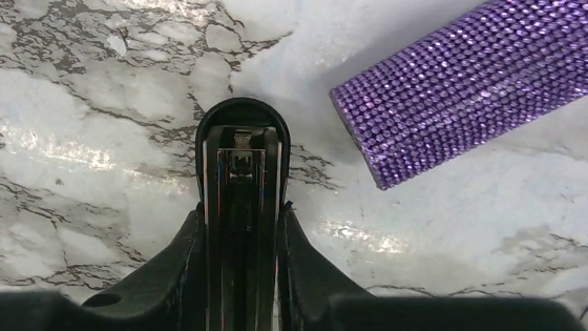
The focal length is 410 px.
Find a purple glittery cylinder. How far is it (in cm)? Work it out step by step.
Location: (516, 59)
Endpoints: (460, 17), (521, 124)
Span in pixels = sqrt((521 - 460)**2 + (124 - 17)**2) = 123 px
Physical span ~ 3.6 cm
Distance = focal length * physical span / span in pixels = 410 * 3.6 / 123 = 12.0 cm
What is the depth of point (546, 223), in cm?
16.1
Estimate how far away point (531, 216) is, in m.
0.160
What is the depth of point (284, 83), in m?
0.143
